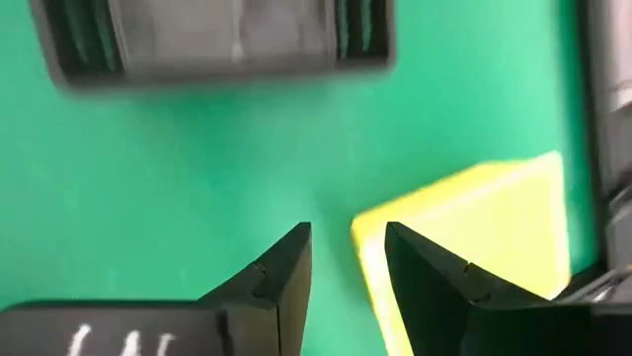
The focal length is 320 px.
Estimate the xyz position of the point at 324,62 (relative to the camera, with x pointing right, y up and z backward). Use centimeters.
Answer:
(0.5, 8.1, -21.9)

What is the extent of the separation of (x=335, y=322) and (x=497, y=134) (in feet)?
0.70

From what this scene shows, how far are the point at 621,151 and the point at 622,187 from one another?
36mm

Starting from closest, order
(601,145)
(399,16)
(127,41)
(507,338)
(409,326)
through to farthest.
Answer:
(507,338) < (409,326) < (127,41) < (399,16) < (601,145)

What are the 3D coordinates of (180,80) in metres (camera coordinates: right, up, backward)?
(-0.082, 0.060, -0.191)

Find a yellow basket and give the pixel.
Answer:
(474,227)

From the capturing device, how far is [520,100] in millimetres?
279

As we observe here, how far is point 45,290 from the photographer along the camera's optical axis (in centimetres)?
19.6

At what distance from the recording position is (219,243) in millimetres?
224

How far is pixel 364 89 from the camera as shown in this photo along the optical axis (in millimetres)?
234

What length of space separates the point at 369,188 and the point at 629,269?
33.6cm

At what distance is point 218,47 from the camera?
20.0cm

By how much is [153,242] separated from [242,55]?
0.446ft

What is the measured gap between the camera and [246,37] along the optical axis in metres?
0.20

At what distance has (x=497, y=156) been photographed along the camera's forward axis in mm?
283

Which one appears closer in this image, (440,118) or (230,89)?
(230,89)

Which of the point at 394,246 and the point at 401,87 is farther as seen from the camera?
the point at 401,87

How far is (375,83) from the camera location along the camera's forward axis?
0.24 m
